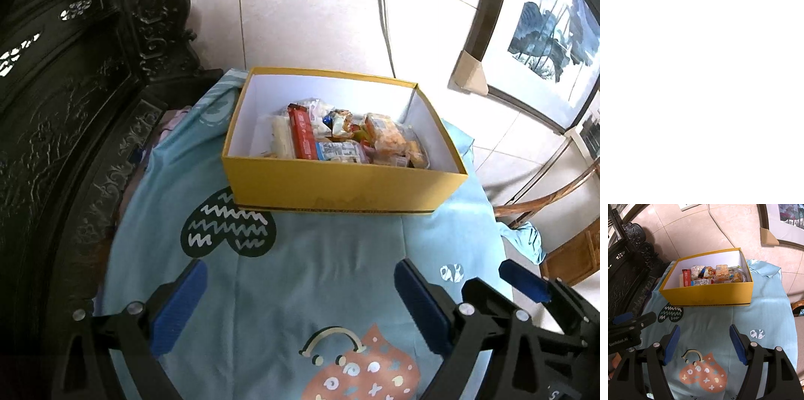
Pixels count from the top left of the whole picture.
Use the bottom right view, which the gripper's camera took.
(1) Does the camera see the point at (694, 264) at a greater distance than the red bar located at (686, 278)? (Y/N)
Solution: Y.
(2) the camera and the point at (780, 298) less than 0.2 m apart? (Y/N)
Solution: N.
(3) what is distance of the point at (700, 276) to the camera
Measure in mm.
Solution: Maybe 398 mm.
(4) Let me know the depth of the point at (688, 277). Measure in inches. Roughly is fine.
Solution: The camera is 13 in from the point at (688, 277).
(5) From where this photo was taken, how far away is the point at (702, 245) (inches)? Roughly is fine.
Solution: Roughly 17 in.
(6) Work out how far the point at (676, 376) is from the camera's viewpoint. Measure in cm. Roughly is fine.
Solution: I'd say 23 cm.
